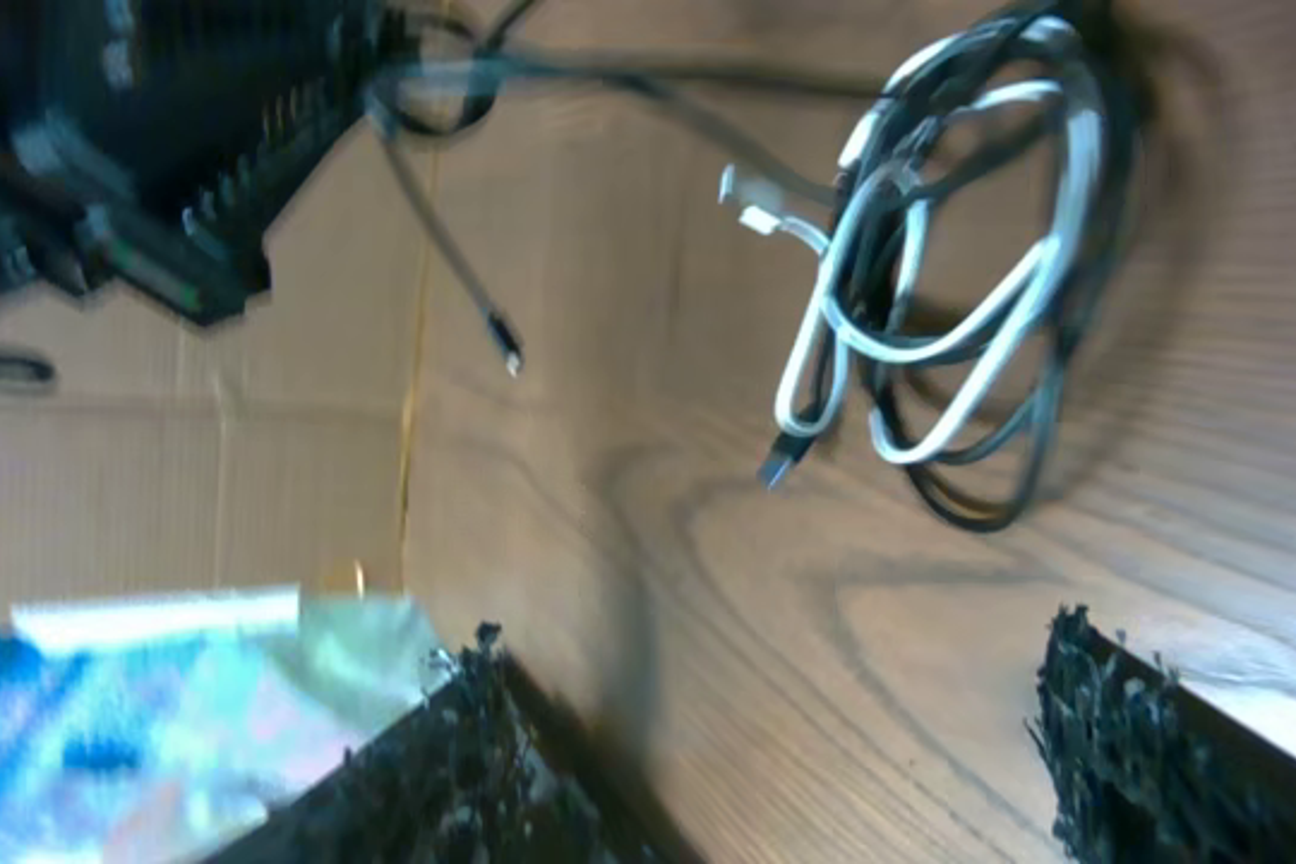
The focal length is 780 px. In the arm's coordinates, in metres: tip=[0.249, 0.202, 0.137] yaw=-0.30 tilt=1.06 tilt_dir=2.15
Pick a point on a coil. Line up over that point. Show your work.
Coil: at (954, 301)
Going straight down, the gripper lands at: (1258, 640)
Offset right in the picture ≈ -0.080 m
Offset up in the picture ≈ 0.103 m
Picture right, in the arm's axes = (cos(yaw), sin(yaw)) = (cos(-0.30), sin(-0.30)) = (0.955, -0.296)
Picture up, in the arm's axes = (-sin(yaw), cos(yaw)) = (0.296, 0.955)
Move = offset right × picture right + offset up × picture up = -0.080 × (0.955, -0.296) + 0.103 × (0.296, 0.955) = (-0.046, 0.122) m
Target = tip + move = (0.249, 0.202) + (-0.046, 0.122) = (0.203, 0.324) m
Distance to move = √((-0.046)² + 0.122²) = 0.130 m
Lined up before moving (within 0.02 m)? 0.130 ≥ 0.02, so no
